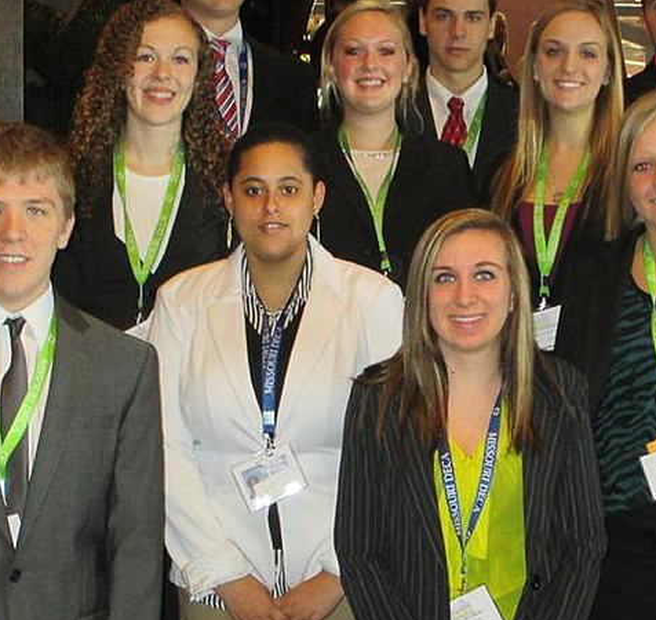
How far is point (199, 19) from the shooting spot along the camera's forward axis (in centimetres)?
387

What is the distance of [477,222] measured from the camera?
2.71 m

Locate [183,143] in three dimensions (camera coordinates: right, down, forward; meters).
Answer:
(-0.31, -0.36, 3.27)

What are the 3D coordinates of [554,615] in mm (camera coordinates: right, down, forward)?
(381, 514, 2563)

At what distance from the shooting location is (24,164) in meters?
2.45

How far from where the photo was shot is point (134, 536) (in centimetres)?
243

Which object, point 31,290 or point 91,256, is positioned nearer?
point 31,290

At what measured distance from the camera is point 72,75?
6028 mm

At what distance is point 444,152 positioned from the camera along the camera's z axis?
339 cm

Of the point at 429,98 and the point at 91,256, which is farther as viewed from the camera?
the point at 429,98

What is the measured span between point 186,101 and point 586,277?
0.94 meters

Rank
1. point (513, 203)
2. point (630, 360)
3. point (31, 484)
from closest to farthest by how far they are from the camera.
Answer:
1. point (31, 484)
2. point (630, 360)
3. point (513, 203)

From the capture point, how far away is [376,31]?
3.36 m

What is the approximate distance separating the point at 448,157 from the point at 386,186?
162 millimetres

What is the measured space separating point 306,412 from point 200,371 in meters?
0.22

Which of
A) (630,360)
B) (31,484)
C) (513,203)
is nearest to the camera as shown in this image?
(31,484)

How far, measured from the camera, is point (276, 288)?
2897 mm

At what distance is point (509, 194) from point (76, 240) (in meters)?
0.93

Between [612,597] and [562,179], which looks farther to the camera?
[562,179]

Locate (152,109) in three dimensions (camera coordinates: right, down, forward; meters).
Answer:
(-0.37, -0.42, 3.18)

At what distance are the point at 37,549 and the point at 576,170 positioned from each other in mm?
1541

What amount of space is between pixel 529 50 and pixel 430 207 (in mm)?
445

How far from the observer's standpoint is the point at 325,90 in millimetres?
3484
